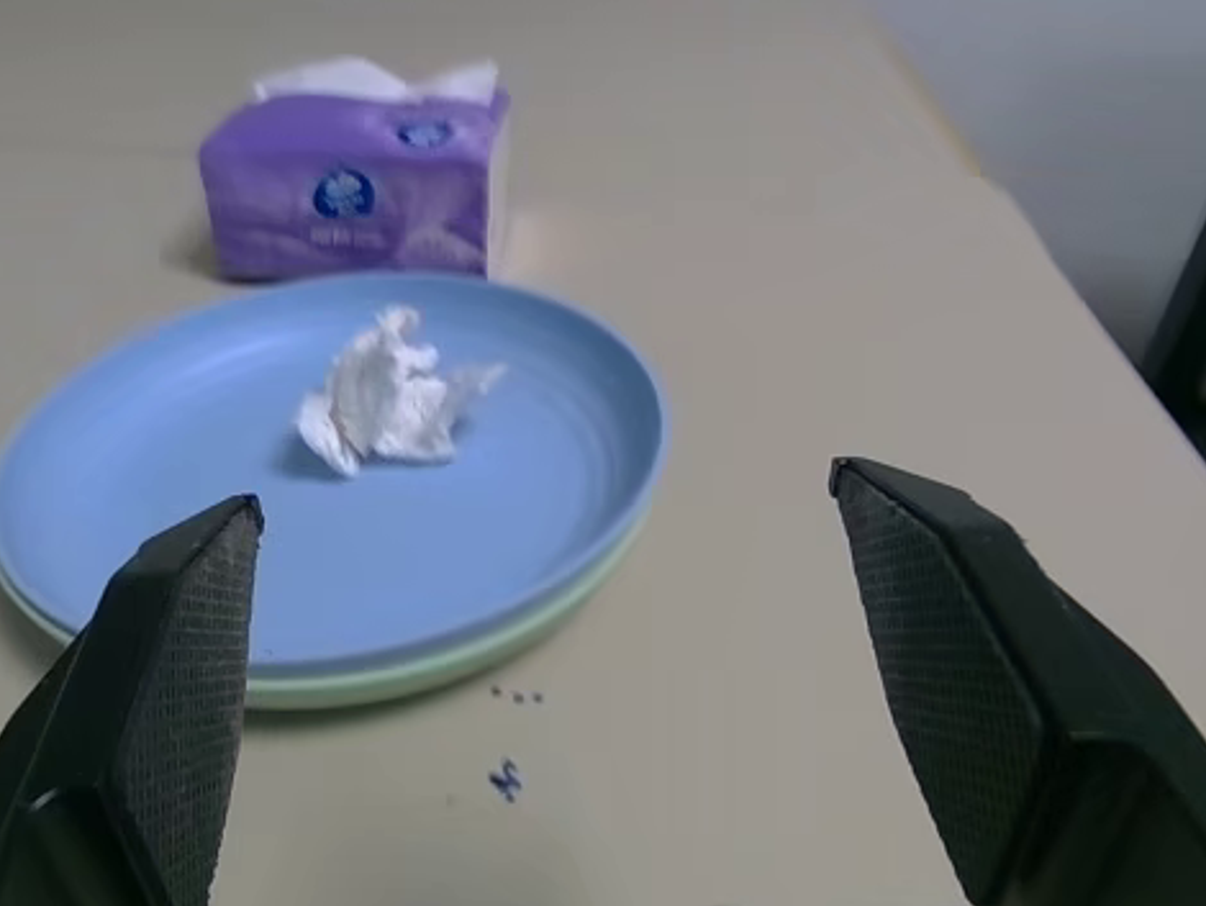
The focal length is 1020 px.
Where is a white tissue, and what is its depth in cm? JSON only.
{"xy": [388, 406], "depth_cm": 32.7}
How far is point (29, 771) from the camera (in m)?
0.081
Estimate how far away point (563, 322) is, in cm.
34.7
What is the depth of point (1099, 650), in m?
0.086
